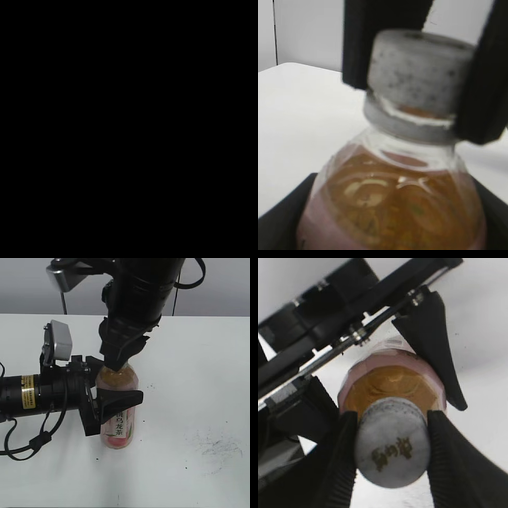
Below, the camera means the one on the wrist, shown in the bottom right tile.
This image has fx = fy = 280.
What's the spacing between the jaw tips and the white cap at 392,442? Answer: It measures 2.2 centimeters.
